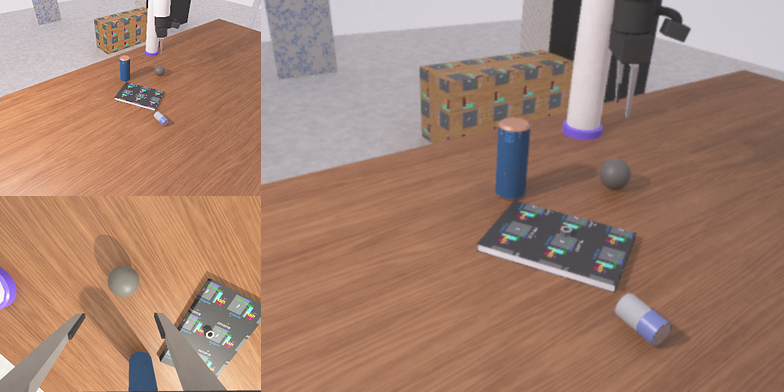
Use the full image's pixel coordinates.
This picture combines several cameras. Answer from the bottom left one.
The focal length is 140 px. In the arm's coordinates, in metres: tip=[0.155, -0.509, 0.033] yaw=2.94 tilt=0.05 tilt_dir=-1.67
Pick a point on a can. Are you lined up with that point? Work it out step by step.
Can: at (141, 373)
Going straight down, the gripper lands at: (124, 289)
Error right in the image ≈ 0.029 m
Error up in the image ≈ -0.156 m
Image right, in the arm's axes = (cos(yaw), sin(yaw)) = (cos(2.94), sin(2.94)) = (-0.980, 0.200)
Image up, in the arm's axes = (-sin(yaw), cos(yaw)) = (-0.200, -0.980)
Move = error right × image right + error up × image up = 0.029 × (-0.980, 0.200) + (-0.156) × (-0.200, -0.980) = (0.003, 0.159) m
Target = tip + move = (0.155, -0.509) + (0.003, 0.159) = (0.158, -0.350) m
Length of the move = √(0.003² + 0.159²) = 0.159 m
Lined up (within 0.02 m)? 0.159 ≥ 0.02, so no
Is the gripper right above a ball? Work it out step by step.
Ball: at (123, 280)
Going straight down, the gripper lands at: (124, 289)
Error right in the image ≈ 0.000 m
Error up in the image ≈ 0.014 m
Image right, in the arm's axes = (cos(yaw), sin(yaw)) = (cos(2.94), sin(2.94)) = (-0.980, 0.200)
Image up, in the arm's axes = (-sin(yaw), cos(yaw)) = (-0.200, -0.980)
Move = error right × image right + error up × image up = 0.000 × (-0.980, 0.200) + 0.014 × (-0.200, -0.980) = (-0.003, -0.014) m
Target = tip + move = (0.155, -0.509) + (-0.003, -0.014) = (0.152, -0.523) m
Length of the move = √((-0.003)² + (-0.014)²) = 0.014 m
Lined up (within 0.02 m)? 0.014 < 0.02, so yes
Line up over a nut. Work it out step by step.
Nut: at (210, 334)
Going straight down, the gripper lands at: (124, 289)
Error right in the image ≈ 0.177 m
Error up in the image ≈ -0.108 m
Image right, in the arm's axes = (cos(yaw), sin(yaw)) = (cos(2.94), sin(2.94)) = (-0.980, 0.200)
Image up, in the arm's axes = (-sin(yaw), cos(yaw)) = (-0.200, -0.980)
Move = error right × image right + error up × image up = 0.177 × (-0.980, 0.200) + (-0.108) × (-0.200, -0.980) = (-0.152, 0.141) m
Target = tip + move = (0.155, -0.509) + (-0.152, 0.141) = (0.003, -0.368) m
Length of the move = √((-0.152)² + 0.141²) = 0.207 m
Already lined up (within 0.02 m)? 0.207 ≥ 0.02, so no
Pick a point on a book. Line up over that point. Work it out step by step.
Book: at (223, 320)
Going straight down, the gripper lands at: (124, 289)
Error right in the image ≈ 0.200 m
Error up in the image ≈ -0.078 m
Image right, in the arm's axes = (cos(yaw), sin(yaw)) = (cos(2.94), sin(2.94)) = (-0.980, 0.200)
Image up, in the arm's axes = (-sin(yaw), cos(yaw)) = (-0.200, -0.980)
Move = error right × image right + error up × image up = 0.200 × (-0.980, 0.200) + (-0.078) × (-0.200, -0.980) = (-0.180, 0.116) m
Target = tip + move = (0.155, -0.509) + (-0.180, 0.116) = (-0.025, -0.393) m
Length of the move = √((-0.180)² + 0.116²) = 0.214 m
Already lined up (within 0.02 m)? 0.214 ≥ 0.02, so no
